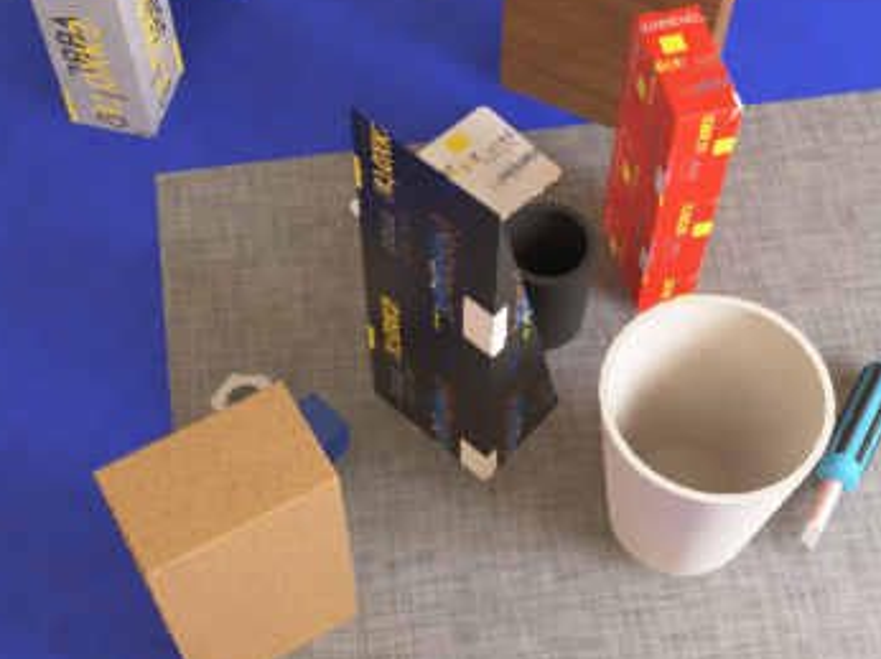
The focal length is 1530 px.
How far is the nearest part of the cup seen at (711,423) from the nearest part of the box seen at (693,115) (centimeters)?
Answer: about 5.2 centimeters
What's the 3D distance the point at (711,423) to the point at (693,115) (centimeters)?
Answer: about 13.3 centimeters
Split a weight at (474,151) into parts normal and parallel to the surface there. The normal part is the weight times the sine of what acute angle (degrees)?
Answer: about 90°
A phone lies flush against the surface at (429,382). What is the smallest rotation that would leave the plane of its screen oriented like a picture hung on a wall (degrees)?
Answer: about 0°
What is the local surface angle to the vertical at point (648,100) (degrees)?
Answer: about 0°
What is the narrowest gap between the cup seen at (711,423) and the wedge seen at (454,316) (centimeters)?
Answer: about 2.9 centimeters
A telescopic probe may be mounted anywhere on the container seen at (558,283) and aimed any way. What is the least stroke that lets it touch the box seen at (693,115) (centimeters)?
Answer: about 2.0 centimeters
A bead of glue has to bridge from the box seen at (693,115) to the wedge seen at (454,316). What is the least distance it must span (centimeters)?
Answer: about 5.6 centimeters
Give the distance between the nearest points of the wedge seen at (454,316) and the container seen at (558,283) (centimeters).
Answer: about 1.0 centimeters
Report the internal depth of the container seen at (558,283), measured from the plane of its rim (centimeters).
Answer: about 4.8 centimeters
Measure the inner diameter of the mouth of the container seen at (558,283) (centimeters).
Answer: about 3.3 centimeters
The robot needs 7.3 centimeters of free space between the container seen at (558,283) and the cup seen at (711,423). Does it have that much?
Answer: no
